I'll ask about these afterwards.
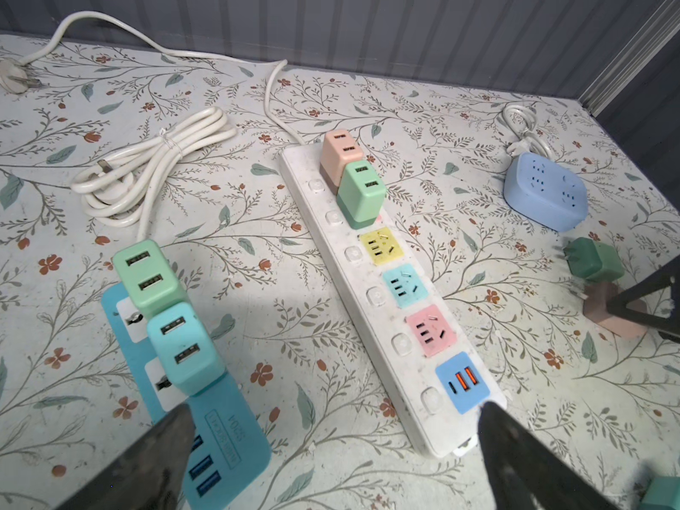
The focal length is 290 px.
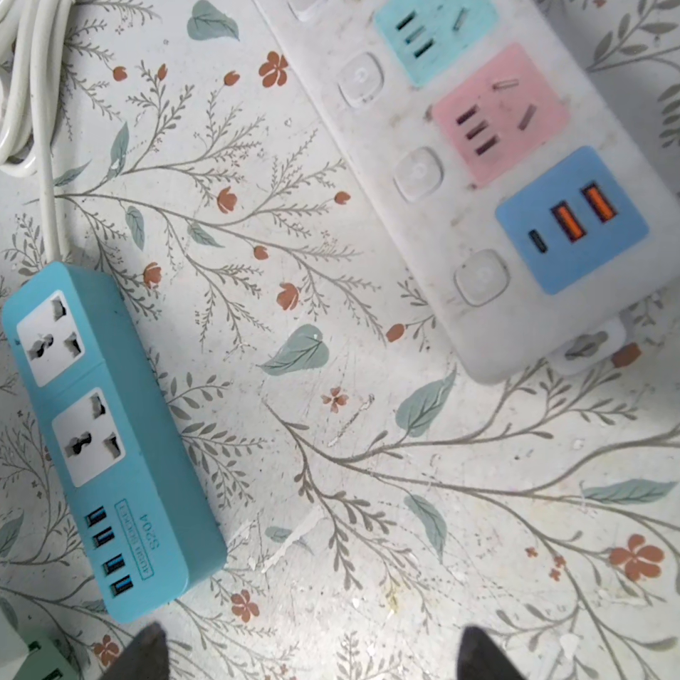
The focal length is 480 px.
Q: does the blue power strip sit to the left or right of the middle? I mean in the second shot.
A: left
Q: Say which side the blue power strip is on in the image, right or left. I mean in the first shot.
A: left
